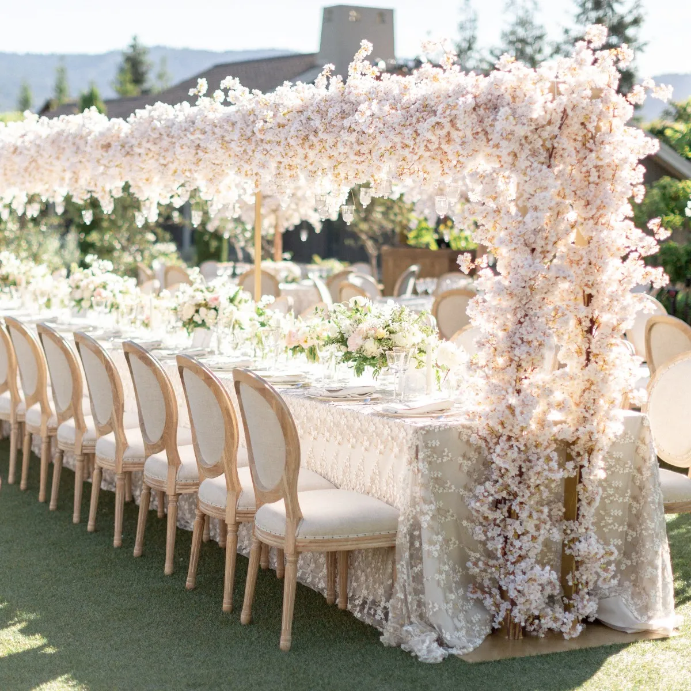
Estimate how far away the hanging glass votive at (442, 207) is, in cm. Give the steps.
Edge pixels: (441, 195), (441, 216)
Actual size ≈ 9.4 cm
Size in the image = 216 - 195 = 21 px
Focal length ≈ 1010 px
Depth = focal length · actual size / size in the image = 1010 · 9.4 / 21 = 452.1 cm
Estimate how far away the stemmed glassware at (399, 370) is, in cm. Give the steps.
Edge pixels: (402, 347), (395, 400)
Actual size ≈ 23.7 cm
Size in the image = √((402 - 395)² + (400 - 347)²) = 53 px
Depth = focal length · actual size / size in the image = 1010 · 23.7 / 53 = 451.6 cm
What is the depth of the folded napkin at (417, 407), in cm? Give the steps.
Edge pixels: (380, 411), (453, 404)
Actual size ≈ 30.3 cm
Size in the image = √((453 - 380)² + (411 - 404)²) = 73 px
Depth = focal length · actual size / size in the image = 1010 · 30.3 / 73 = 419.2 cm
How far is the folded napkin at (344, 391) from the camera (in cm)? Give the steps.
Edge pixels: (305, 394), (374, 391)
Actual size ≈ 30.7 cm
Size in the image = √((374 - 305)² + (394 - 391)²) = 69 px
Depth = focal length · actual size / size in the image = 1010 · 30.7 / 69 = 449.4 cm
